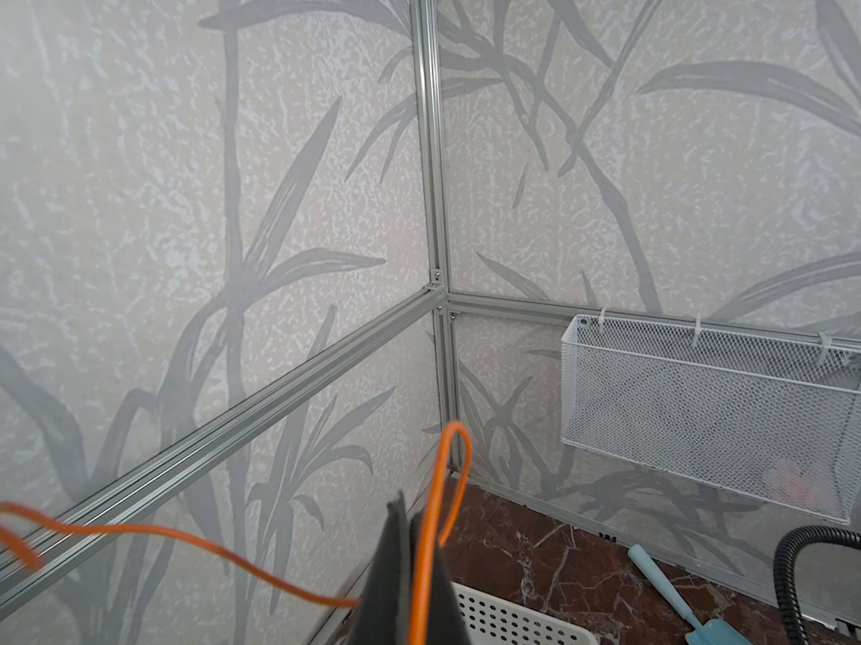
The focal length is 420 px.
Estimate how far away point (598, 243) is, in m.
0.677
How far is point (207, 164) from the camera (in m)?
0.445
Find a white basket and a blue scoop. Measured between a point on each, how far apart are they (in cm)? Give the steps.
White basket: pixel (752, 414), depth ≈ 55.6 cm
Blue scoop: pixel (715, 639), depth ≈ 57.4 cm
Offset in the image plane ≈ 29.4 cm
Depth offset = 57.4 - 55.6 = 1.8 cm
Total distance = √(offset in the image plane² + depth offset²) = √(29.4² + 1.8²) = 29.5 cm
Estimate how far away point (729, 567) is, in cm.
71.3
